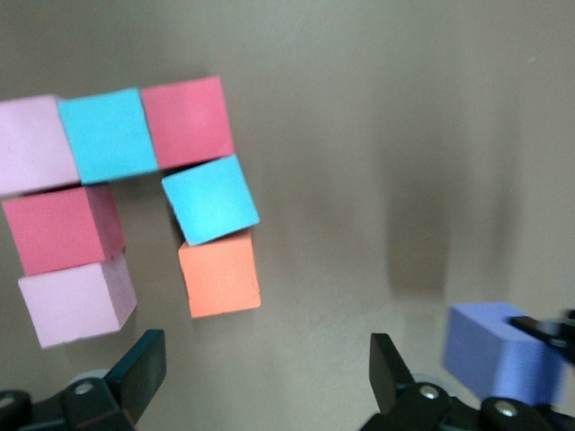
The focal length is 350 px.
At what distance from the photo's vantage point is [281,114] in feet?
1.07

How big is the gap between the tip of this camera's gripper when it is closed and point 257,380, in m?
0.23

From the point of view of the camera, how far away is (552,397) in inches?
8.82

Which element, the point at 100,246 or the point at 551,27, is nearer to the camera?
the point at 100,246

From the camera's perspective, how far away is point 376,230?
1.174ft

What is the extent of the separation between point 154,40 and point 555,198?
437 millimetres

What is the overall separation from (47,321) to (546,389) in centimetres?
36.0

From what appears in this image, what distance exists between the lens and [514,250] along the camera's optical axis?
38.2cm

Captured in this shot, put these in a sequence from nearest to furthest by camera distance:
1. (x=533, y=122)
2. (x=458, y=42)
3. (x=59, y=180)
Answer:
1. (x=59, y=180)
2. (x=458, y=42)
3. (x=533, y=122)

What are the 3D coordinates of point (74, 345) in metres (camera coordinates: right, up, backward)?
(-0.211, -0.123, -0.336)

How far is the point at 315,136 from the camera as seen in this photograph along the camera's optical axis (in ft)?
1.10

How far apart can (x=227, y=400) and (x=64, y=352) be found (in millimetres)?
169

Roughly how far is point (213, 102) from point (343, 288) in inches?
8.72

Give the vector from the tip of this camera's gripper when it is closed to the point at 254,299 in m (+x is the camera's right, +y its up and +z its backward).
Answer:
(-0.019, -0.004, -0.125)

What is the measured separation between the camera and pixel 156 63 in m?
0.31

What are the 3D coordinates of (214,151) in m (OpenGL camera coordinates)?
(-0.059, 0.053, -0.268)

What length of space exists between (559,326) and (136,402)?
0.24 m

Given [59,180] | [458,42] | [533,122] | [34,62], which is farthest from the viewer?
[533,122]

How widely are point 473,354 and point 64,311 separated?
31.1 cm

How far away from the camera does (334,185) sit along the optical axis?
1.130ft

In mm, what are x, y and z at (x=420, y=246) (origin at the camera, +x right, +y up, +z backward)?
(137, -29, -367)

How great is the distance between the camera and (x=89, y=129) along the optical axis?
0.835 ft

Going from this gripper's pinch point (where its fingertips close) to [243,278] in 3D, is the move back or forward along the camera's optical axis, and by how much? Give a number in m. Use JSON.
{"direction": "forward", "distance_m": 0.121}

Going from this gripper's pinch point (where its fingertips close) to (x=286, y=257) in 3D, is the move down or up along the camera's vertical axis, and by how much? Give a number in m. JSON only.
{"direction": "up", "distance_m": 0.024}

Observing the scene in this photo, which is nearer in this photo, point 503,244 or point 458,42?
point 458,42

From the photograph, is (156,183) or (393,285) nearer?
(156,183)

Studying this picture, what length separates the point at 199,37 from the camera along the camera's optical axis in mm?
307
